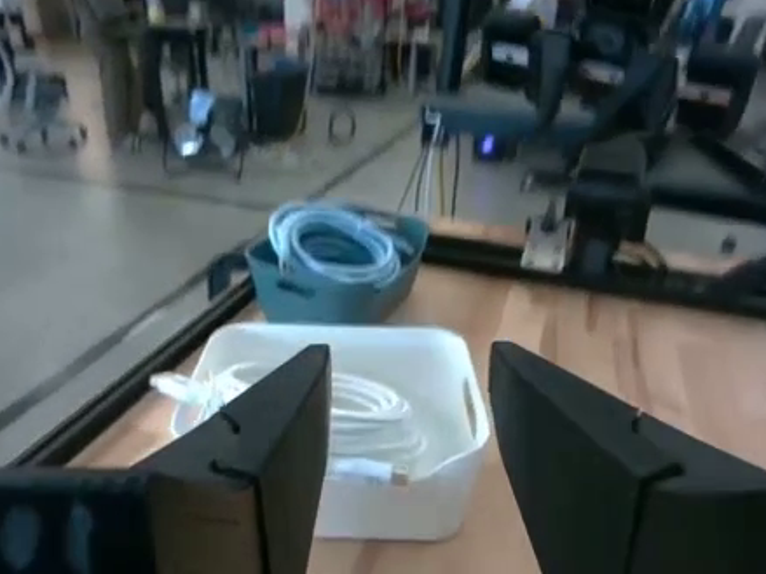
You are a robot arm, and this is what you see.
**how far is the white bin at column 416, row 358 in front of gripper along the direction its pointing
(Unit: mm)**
285

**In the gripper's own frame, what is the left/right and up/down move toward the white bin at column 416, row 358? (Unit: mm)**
33 right / 158 down

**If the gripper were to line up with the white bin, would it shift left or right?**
right

